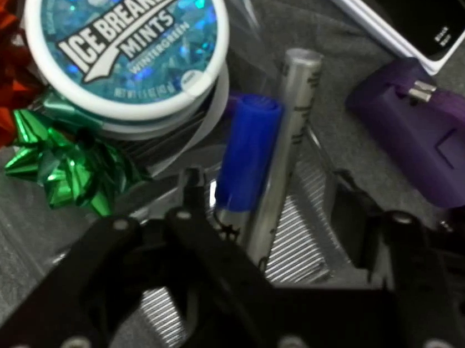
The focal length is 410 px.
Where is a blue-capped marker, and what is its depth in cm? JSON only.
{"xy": [258, 110], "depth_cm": 14.8}
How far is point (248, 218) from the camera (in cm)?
17.0
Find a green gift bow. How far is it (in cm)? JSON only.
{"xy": [82, 171], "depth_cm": 15.8}
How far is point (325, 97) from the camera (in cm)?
22.6
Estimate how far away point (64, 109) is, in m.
0.156
